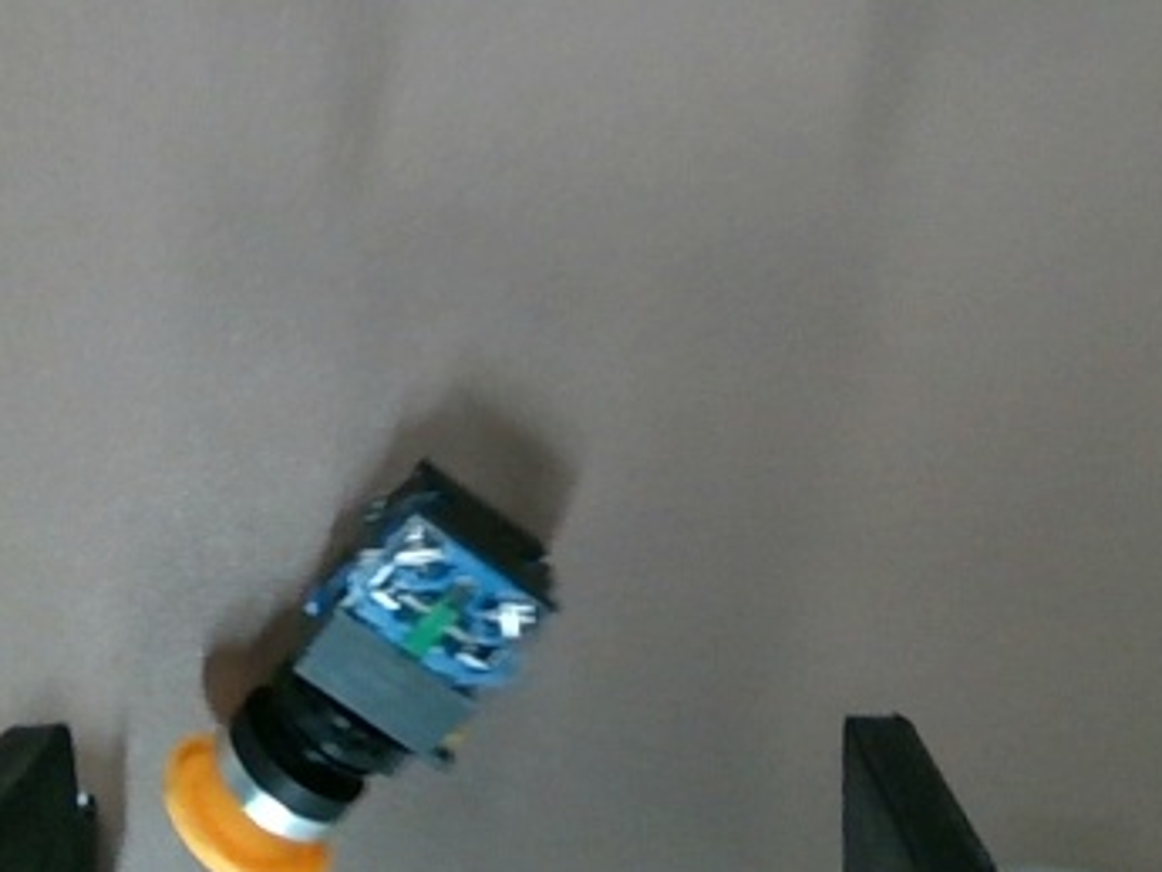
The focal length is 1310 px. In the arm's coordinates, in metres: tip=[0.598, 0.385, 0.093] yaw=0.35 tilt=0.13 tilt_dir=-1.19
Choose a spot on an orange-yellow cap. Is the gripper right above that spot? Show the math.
Orange-yellow cap: at (274, 870)
Where the gripper would land: (484, 454)
Offset right in the picture ≈ -0.041 m
Offset up in the picture ≈ -0.070 m
Picture right, in the arm's axes = (cos(yaw), sin(yaw)) = (cos(0.35), sin(0.35)) = (0.939, 0.343)
Picture up, in the arm's axes = (-sin(yaw), cos(yaw)) = (-0.343, 0.939)
Move = offset right × picture right + offset up × picture up = -0.041 × (0.939, 0.343) + (-0.070) × (-0.343, 0.939) = (-0.014, -0.080) m
Target = tip + move = (0.598, 0.385) + (-0.014, -0.080) = (0.584, 0.305) m
Length of the move = √((-0.014)² + (-0.080)²) = 0.081 m
Lined up (within 0.02 m)? 0.081 ≥ 0.02, so no
